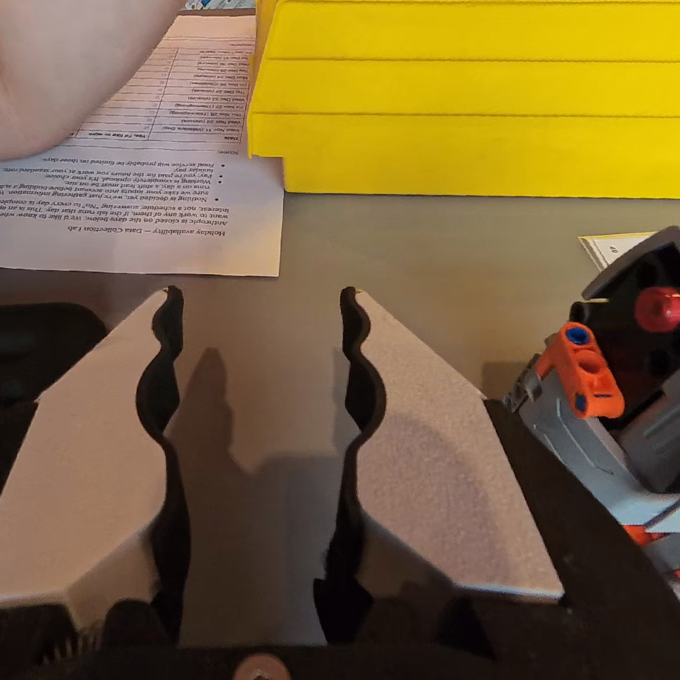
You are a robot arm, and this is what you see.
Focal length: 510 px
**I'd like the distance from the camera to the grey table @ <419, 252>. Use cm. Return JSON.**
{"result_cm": 25.8}

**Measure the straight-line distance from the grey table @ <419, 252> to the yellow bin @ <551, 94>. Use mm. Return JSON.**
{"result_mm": 85}

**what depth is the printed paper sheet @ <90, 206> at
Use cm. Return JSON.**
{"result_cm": 25.4}

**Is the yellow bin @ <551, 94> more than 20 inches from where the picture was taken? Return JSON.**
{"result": false}

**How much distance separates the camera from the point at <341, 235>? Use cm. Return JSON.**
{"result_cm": 26.0}

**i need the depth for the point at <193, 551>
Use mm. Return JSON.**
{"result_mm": 164}

